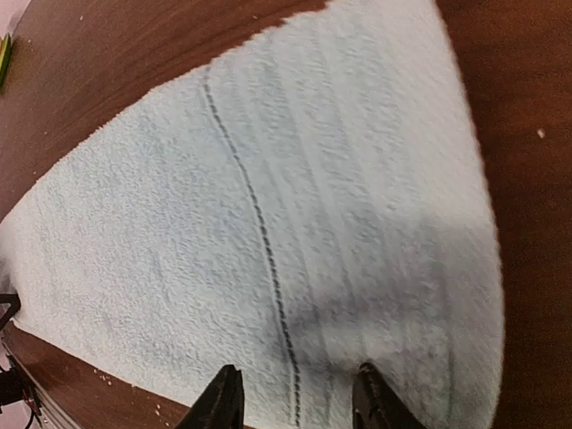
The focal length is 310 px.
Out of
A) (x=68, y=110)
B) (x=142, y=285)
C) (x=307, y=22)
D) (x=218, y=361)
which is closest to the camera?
(x=307, y=22)

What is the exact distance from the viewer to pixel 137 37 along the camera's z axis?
0.151 m

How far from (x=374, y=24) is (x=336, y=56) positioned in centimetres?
1.7

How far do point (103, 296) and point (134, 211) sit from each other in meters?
0.067

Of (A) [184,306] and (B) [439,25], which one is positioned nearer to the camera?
(B) [439,25]

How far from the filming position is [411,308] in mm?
85

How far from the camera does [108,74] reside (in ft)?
0.546

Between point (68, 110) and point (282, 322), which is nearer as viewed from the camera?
point (282, 322)

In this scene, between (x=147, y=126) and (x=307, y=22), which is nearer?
(x=307, y=22)

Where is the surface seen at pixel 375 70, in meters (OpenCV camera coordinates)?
(0.028, -0.045, 0.087)

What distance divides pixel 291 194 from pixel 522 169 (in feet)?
0.242

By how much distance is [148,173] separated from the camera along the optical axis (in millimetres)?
135

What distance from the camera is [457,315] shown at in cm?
7.9

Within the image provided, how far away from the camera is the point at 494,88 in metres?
0.072

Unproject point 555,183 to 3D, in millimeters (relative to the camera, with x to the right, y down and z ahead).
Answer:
(77, -9, 65)

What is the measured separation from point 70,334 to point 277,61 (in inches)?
9.95

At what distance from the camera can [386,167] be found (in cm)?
8.8

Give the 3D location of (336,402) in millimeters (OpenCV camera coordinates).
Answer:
(18, 69, 98)

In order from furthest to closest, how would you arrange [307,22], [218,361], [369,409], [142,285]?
[142,285] → [218,361] → [307,22] → [369,409]

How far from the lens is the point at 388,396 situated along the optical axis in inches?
2.68

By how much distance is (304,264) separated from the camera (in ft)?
0.334

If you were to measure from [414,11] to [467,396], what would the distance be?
0.128 m

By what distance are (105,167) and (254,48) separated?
10.8 centimetres
